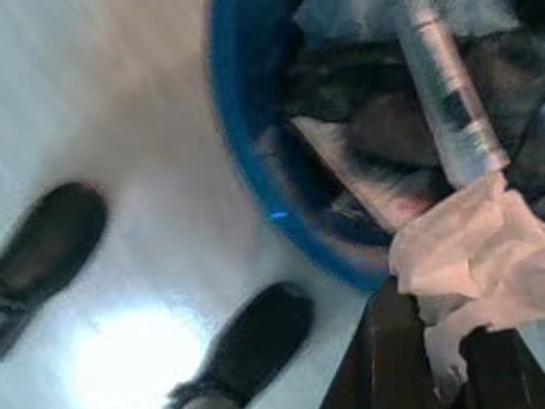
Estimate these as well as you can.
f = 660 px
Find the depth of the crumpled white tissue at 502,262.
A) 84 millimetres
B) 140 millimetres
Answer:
A)
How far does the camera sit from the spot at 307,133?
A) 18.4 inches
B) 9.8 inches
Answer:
A)
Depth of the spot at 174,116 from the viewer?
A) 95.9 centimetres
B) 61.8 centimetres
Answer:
B)
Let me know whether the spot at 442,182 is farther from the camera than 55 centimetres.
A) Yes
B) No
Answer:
B)
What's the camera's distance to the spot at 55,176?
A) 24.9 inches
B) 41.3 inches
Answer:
A)
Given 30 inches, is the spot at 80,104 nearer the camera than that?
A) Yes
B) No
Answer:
A)
